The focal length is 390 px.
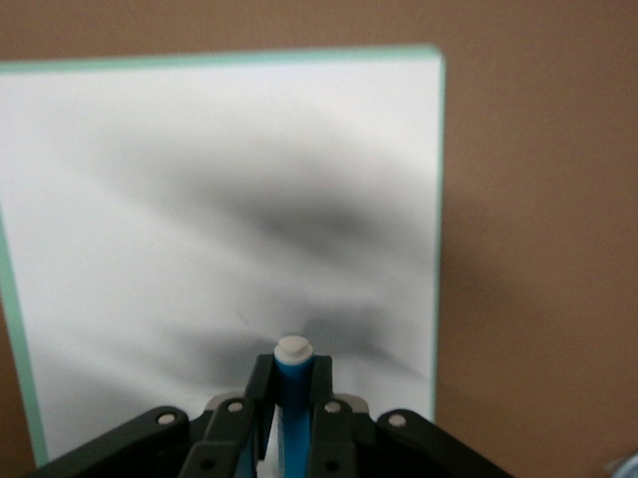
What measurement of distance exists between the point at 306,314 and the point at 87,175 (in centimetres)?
12.5

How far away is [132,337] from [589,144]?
244 millimetres

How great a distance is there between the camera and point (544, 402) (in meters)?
0.206

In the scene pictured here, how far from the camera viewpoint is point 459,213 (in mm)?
186

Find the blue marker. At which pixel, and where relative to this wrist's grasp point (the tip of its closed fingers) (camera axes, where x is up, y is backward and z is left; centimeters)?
(292,397), offset (-0.2, 1.3, 0.0)

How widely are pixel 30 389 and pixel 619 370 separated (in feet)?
1.033

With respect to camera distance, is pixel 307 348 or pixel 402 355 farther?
pixel 402 355

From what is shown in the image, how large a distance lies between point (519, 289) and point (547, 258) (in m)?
0.020

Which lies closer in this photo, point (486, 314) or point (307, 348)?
point (307, 348)

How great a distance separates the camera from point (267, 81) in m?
0.174

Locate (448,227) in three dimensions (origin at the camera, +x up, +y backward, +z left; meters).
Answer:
(0.006, -0.187, -0.062)

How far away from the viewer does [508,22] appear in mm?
169

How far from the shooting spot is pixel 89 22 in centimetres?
17.1

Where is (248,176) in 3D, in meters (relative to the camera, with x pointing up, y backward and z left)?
(0.030, -0.182, 0.034)

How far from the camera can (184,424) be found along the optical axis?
0.111m

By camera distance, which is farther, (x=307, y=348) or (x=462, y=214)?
(x=462, y=214)

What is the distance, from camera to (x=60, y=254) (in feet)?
0.627

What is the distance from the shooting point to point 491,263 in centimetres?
19.1
